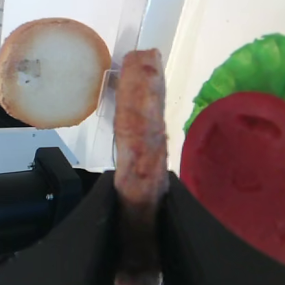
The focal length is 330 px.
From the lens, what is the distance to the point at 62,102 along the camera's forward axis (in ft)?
0.914

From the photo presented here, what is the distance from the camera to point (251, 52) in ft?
0.513

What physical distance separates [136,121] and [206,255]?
0.138ft

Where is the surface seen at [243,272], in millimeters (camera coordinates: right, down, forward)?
(18, 23, 61)

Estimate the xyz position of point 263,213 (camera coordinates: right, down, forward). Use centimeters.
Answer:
(5.3, 3.1, 15.0)

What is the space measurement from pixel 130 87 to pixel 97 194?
3.3cm

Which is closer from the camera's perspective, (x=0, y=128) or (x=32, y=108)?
(x=32, y=108)

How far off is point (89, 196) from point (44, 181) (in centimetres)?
34.9

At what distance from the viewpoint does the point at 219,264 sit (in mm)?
64

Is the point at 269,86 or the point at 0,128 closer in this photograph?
the point at 269,86

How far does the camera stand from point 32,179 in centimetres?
42.9

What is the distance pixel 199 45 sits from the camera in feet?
0.705

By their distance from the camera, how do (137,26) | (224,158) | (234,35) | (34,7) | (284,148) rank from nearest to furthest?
(284,148) < (224,158) < (234,35) < (137,26) < (34,7)

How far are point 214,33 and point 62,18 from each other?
12.0cm

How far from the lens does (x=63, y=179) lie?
412 millimetres

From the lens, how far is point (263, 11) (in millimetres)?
175

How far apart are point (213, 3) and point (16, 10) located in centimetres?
44.2

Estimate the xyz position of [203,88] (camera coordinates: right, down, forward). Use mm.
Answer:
(33, -29, 179)

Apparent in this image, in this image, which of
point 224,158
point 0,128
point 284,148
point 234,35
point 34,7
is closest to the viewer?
point 284,148

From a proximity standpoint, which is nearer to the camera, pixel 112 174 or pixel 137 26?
pixel 112 174

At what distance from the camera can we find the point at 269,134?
14.5 cm

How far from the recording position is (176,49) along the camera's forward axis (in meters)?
0.234

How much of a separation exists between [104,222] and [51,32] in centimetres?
20.3
